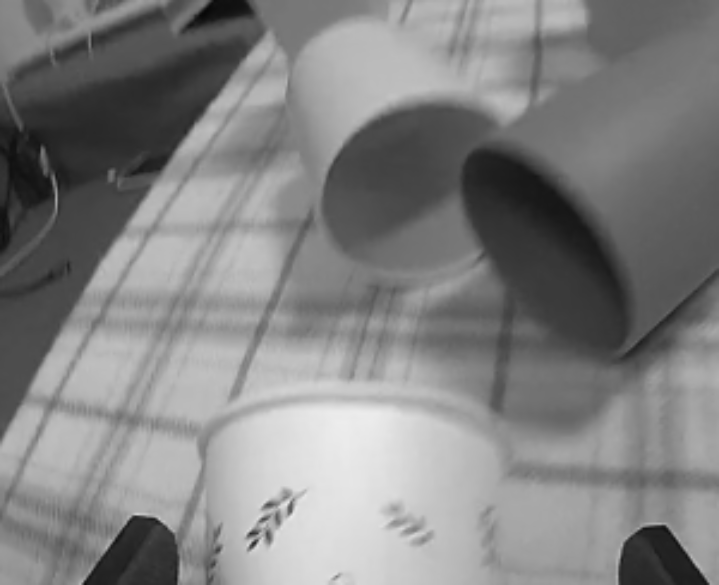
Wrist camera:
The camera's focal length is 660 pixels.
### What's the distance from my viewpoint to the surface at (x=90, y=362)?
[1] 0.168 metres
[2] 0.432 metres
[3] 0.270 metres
3

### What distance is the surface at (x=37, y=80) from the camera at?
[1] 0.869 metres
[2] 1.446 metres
1

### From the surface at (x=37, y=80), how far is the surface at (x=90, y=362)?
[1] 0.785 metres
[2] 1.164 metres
1

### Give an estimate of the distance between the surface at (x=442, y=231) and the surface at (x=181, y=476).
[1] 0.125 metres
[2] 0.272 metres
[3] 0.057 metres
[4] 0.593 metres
1

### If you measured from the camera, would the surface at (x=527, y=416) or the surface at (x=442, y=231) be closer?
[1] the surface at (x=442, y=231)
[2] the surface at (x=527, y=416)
2

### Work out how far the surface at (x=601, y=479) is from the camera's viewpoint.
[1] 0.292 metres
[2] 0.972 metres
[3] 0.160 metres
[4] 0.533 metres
3

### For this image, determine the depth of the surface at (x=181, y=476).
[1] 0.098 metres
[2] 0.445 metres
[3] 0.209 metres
3

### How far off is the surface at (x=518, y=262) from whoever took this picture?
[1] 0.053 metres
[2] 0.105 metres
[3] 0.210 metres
3

